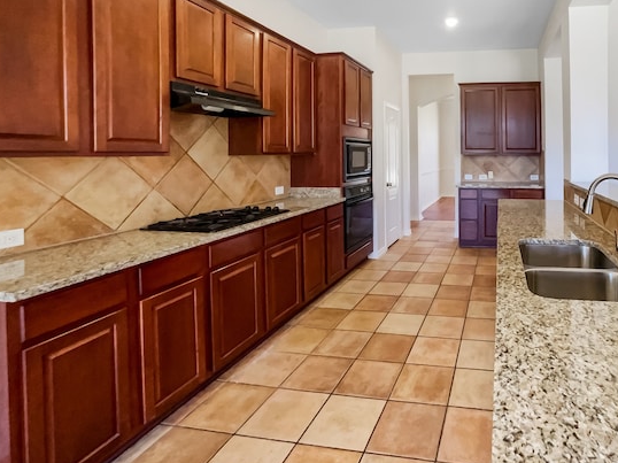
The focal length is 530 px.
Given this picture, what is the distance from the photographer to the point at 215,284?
2.90 m

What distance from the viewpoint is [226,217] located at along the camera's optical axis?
3.48 meters

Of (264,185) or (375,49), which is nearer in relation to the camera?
(264,185)

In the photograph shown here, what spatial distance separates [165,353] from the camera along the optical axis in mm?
2483

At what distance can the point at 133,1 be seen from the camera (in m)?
2.58

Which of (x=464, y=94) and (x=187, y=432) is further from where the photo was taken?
(x=464, y=94)

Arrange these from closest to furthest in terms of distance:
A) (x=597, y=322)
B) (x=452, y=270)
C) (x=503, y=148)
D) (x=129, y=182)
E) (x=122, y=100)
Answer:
(x=597, y=322) < (x=122, y=100) < (x=129, y=182) < (x=452, y=270) < (x=503, y=148)

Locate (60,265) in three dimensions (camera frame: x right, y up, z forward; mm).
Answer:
(-962, -133, 2046)

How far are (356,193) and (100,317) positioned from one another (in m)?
3.99

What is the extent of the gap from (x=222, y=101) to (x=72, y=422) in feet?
6.59

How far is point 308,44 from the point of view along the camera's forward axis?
583 cm

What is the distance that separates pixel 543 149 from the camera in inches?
281

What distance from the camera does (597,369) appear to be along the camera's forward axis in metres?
1.02

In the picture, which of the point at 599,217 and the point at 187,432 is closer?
the point at 187,432

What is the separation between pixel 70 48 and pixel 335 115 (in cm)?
339

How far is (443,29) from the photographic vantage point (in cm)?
651

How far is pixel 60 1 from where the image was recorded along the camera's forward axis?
7.01 feet

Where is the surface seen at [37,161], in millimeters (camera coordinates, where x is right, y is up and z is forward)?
(-1243, 321, 2405)

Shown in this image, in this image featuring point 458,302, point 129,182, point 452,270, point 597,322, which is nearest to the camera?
point 597,322

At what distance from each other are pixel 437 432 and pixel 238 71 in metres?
2.56

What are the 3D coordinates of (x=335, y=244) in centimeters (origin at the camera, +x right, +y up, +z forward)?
(26, -12, 510)

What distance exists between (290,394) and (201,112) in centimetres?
181

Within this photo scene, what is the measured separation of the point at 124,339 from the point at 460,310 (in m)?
2.99
